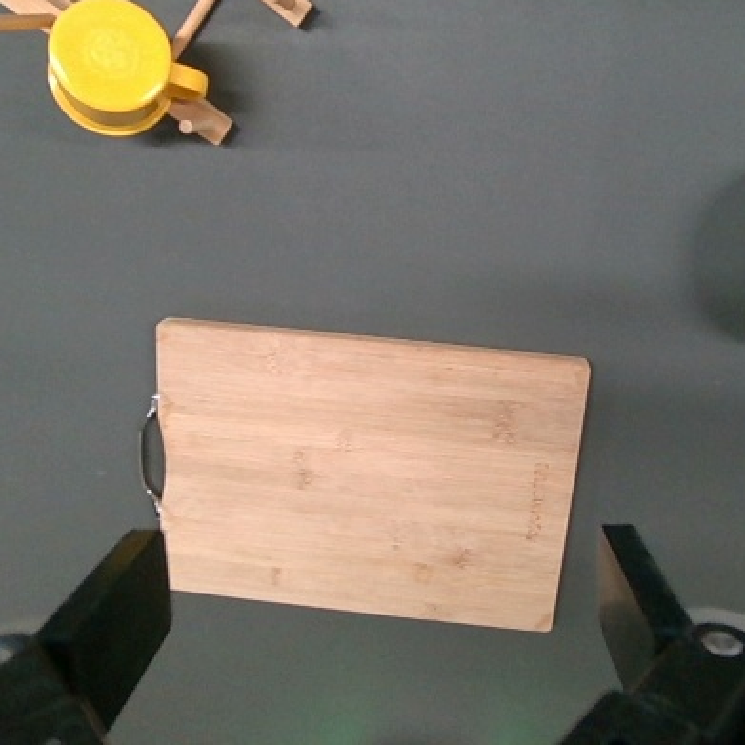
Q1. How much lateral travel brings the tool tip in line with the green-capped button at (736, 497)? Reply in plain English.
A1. I don't see any green-capped button in this image.

